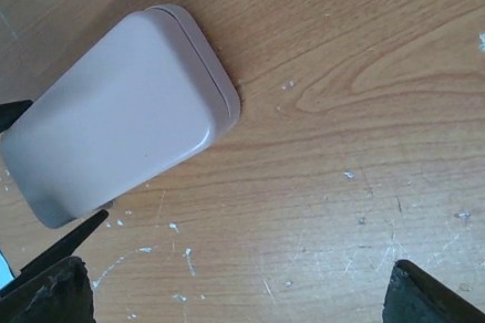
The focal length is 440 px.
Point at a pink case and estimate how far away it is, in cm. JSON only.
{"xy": [148, 99], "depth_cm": 19.7}
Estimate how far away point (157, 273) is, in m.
0.28
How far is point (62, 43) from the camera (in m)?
0.26
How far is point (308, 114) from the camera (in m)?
0.19
